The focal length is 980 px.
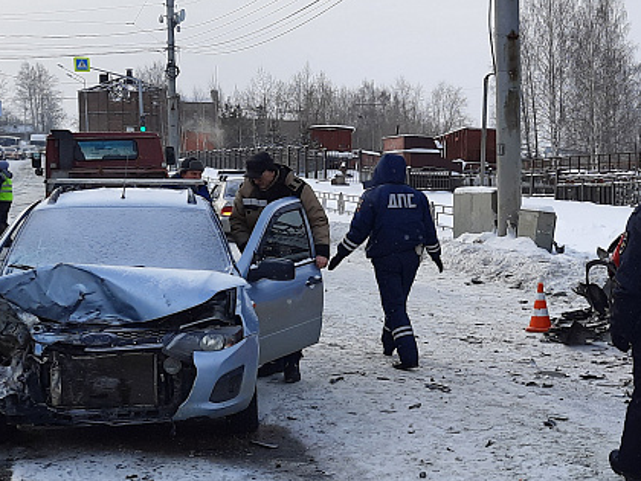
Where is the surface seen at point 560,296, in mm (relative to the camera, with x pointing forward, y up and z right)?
(12043, -706, 3018)

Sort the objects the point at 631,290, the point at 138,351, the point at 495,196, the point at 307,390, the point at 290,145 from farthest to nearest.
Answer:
1. the point at 290,145
2. the point at 495,196
3. the point at 307,390
4. the point at 138,351
5. the point at 631,290

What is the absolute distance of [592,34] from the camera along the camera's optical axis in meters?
59.1

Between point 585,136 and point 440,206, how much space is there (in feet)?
104

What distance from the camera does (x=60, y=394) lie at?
5.65 m

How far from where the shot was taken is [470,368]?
843 centimetres

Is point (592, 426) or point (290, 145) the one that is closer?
point (592, 426)

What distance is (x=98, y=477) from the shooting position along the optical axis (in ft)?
18.1

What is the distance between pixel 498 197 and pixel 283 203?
9555mm

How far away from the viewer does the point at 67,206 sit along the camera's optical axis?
739 cm

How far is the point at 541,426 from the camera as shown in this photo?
6.44 m

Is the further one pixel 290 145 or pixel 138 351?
pixel 290 145

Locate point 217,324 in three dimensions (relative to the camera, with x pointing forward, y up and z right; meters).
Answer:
(5.93, -0.50, -0.59)

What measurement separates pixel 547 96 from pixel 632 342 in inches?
2246

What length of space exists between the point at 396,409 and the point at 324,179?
5232cm

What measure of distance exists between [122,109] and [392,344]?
240 ft

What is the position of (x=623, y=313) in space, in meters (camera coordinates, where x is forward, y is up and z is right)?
(4.73, -0.36, 1.51)

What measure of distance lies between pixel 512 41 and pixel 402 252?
8954 mm

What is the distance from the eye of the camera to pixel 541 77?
59801mm

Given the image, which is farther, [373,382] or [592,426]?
[373,382]

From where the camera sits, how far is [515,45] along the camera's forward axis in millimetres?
16386

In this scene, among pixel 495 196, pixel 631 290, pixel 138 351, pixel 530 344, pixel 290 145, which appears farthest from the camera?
pixel 290 145

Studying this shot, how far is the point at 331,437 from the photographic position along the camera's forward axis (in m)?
6.31
